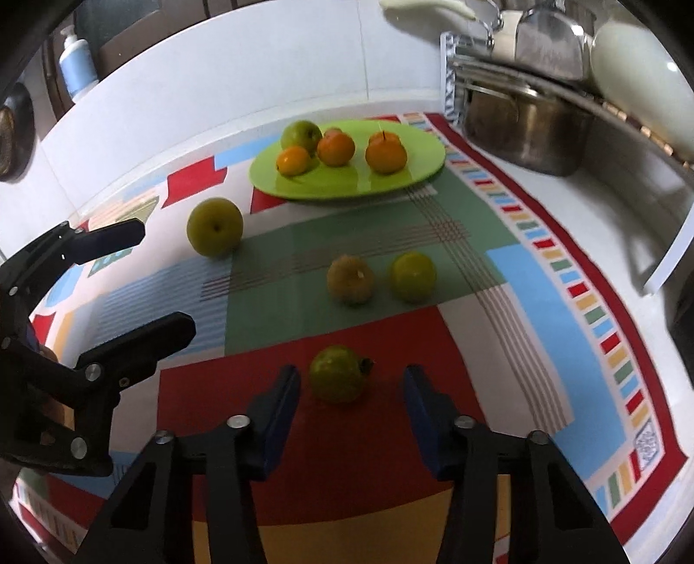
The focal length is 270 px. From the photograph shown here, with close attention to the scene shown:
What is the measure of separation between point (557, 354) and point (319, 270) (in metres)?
0.166

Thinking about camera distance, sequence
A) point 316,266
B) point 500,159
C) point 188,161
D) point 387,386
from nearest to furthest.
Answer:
point 387,386
point 316,266
point 500,159
point 188,161

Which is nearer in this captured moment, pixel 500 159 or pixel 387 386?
pixel 387 386

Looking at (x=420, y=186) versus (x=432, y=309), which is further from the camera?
(x=420, y=186)

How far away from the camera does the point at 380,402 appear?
0.125 metres

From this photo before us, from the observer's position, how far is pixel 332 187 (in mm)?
233

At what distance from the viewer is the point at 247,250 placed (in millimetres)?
205

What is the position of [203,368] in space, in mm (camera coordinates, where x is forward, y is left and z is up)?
(145, 92, -44)

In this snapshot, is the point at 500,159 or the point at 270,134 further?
the point at 270,134

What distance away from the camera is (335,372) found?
113mm

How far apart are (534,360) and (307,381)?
130 millimetres

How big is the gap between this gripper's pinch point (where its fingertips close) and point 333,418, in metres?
0.026

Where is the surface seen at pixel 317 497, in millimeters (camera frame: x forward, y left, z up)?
(98, 16, -93)

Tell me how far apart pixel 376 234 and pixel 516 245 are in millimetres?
113

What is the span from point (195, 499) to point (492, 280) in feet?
0.740

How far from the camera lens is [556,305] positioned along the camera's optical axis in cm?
14.3

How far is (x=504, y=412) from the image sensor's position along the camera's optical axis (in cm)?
11.1

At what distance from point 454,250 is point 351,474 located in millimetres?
157

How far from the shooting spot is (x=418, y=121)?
32.9 cm

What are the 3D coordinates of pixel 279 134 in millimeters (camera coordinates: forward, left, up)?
(337, 108, 245)

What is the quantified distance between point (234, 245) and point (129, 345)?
13.9 centimetres

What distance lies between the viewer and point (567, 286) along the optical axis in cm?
15.0

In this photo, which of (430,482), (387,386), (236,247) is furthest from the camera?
(236,247)

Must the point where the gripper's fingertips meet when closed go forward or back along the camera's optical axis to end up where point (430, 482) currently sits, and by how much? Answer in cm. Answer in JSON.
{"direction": "back", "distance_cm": 3.2}

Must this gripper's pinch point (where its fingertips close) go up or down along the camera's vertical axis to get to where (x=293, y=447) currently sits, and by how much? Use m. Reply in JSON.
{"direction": "down", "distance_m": 0.037}

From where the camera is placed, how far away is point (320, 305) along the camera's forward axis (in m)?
0.164

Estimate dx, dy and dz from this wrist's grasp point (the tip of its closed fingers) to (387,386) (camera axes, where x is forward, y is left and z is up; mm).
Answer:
(0, -17, -9)
